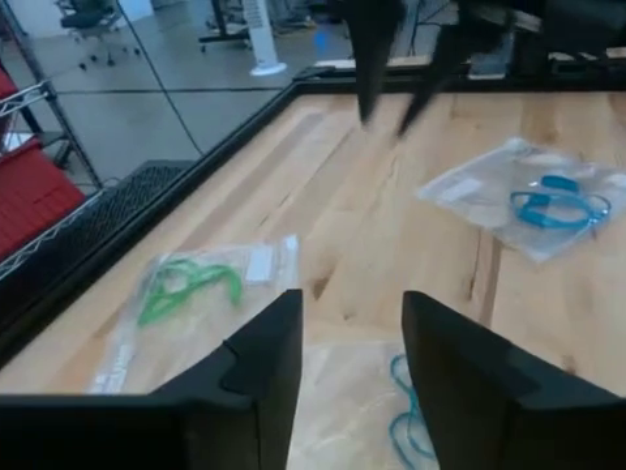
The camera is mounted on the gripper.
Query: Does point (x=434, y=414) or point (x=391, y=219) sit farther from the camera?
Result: point (x=391, y=219)
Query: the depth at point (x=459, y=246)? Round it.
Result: 37 cm
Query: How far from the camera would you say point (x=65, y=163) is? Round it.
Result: 261 cm
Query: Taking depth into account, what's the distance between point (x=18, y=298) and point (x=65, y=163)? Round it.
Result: 228 cm
